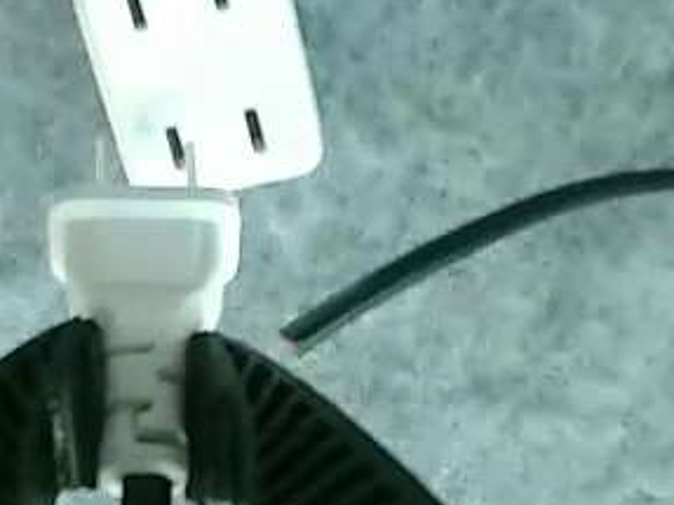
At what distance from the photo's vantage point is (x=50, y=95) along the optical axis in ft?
0.56

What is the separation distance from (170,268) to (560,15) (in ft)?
0.26

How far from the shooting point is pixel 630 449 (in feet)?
0.70

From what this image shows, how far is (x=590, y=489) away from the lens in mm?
218

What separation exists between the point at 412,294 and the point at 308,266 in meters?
0.02

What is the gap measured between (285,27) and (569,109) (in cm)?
5.1

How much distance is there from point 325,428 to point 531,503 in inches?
4.73

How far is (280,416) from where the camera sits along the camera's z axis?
112 mm

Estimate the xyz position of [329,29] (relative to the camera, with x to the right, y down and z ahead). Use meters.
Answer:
(-0.001, -0.035, 0.167)

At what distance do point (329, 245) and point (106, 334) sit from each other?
0.227ft

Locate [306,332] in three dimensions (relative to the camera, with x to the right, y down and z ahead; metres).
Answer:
(-0.006, 0.014, 0.195)

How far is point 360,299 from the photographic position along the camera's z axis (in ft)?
0.63

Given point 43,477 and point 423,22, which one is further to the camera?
point 423,22

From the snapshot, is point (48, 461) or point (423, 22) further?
point (423, 22)

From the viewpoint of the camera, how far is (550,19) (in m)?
0.17

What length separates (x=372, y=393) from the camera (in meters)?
0.20

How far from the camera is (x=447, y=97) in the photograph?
174mm

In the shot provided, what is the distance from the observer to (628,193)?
18.3 cm

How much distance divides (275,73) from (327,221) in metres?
0.04

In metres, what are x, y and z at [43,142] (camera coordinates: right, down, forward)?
(-0.050, -0.019, 0.175)
